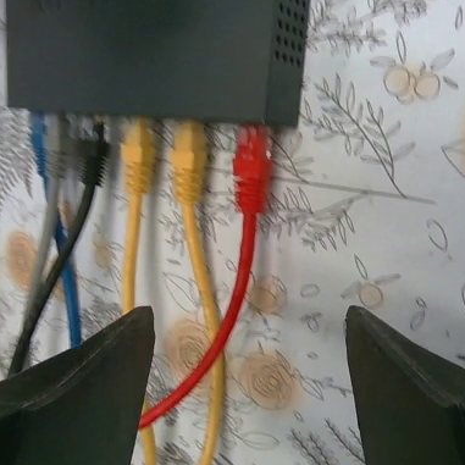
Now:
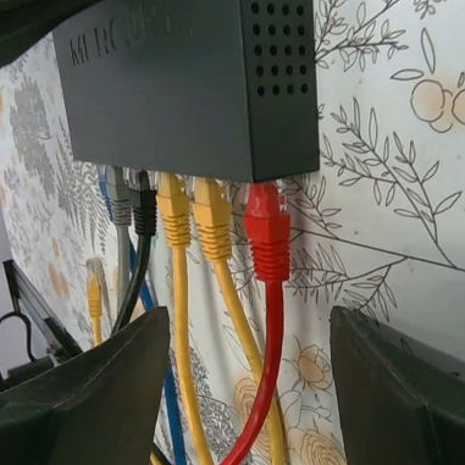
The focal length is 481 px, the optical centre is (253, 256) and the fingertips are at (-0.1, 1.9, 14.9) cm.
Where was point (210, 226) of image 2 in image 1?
[189, 169]
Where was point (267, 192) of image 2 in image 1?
[259, 138]
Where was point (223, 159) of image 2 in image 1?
[234, 103]
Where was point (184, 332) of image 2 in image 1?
[132, 288]
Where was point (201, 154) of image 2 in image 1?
[208, 100]
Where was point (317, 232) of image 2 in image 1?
[287, 178]
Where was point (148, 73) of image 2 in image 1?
[150, 29]
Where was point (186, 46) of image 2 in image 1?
[207, 10]
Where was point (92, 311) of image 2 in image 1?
out of view
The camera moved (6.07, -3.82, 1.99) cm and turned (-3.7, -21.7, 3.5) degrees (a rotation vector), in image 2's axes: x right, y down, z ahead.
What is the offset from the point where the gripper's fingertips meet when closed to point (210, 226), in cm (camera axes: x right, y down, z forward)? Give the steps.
Match in image 1: (189, 169)
Lens distortion: small
Corrected for the turn = (189, 169) rotated by (3.7, 21.7, -3.5) degrees = (368, 133)
Shift in x = 368 - 210 = 158 px
Pixels from centre = 368 - 253 = 115 px
Depth = (focal length * move right - pixels from centre * move ahead) / shift = (481 * 6.07 - 115 * 1.99) / 158 = (2919.67 - 228.85) / 158 = 2690.82 / 158 = 17.0 cm
Right of the camera = (x - centre x) * depth / focal length = (210 - 253) * 17.0 / 481 = -1.5 cm
Down from the camera = (y - centre y) * depth / focal length = (226 - 256) * 17.0 / 481 = -1.1 cm
From the fingertips = (right, down, depth) - fingertips = (-1.5, -1.1, 17.0) - (-0.1, 1.9, 14.9) = (-1.4, -3.0, 2.1) cm
Would the fingertips close on that exact spot? no
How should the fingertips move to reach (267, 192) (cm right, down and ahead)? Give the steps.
Match in image 1: (259, 138)
Lens distortion: small
Corrected for the turn = (259, 138) rotated by (3.7, 21.7, -3.5) degrees = (444, 87)
Shift in x = 444 - 267 = 177 px
Pixels from centre = 444 - 253 = 191 px
Depth = (focal length * move right - pixels from centre * move ahead) / shift = (481 * 6.07 - 191 * 1.99) / 177 = (2919.67 - 380.09) / 177 = 2539.58 / 177 = 14.3 cm
Right of the camera = (x - centre x) * depth / focal length = (267 - 253) * 14.3 / 481 = 0.4 cm
Down from the camera = (y - centre y) * depth / focal length = (192 - 256) * 14.3 / 481 = -1.9 cm
From the fingertips = (right, down, depth) - fingertips = (0.4, -1.9, 14.3) - (-0.1, 1.9, 14.9) = (0.5, -3.8, -0.6) cm
Would the fingertips close on that exact spot? no
